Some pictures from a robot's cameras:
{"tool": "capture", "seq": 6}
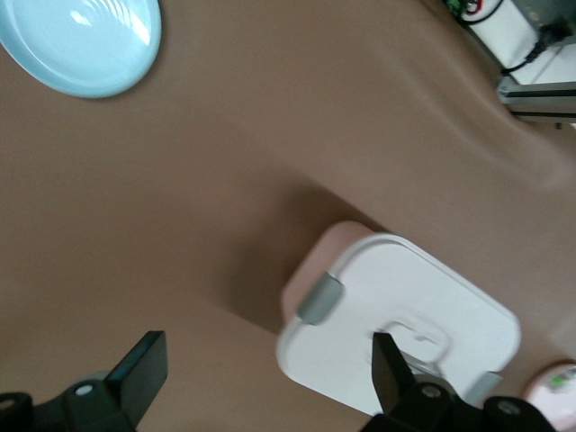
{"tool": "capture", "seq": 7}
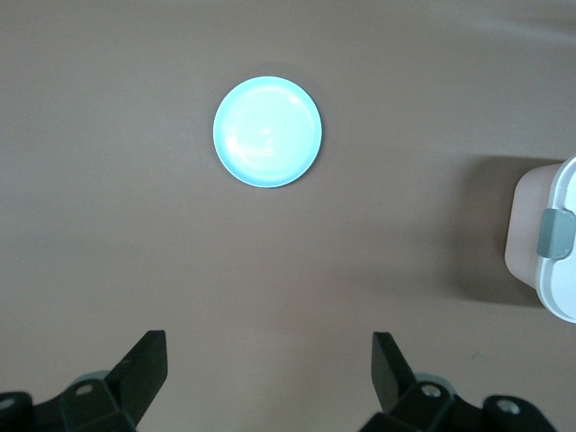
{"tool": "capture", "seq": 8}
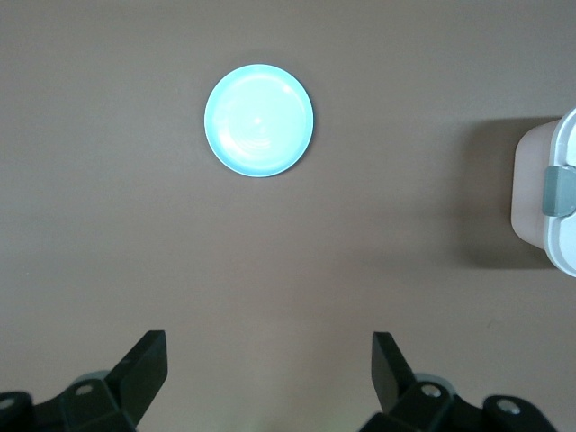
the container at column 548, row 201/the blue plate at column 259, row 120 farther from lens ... blue plate
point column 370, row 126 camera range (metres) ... 0.593
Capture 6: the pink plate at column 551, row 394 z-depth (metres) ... 0.763
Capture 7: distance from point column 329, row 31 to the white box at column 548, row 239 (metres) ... 0.458
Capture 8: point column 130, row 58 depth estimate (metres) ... 0.602
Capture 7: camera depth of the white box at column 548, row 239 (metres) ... 0.453
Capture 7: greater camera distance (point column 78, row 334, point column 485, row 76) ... point column 78, row 334
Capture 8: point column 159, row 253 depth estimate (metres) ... 0.650
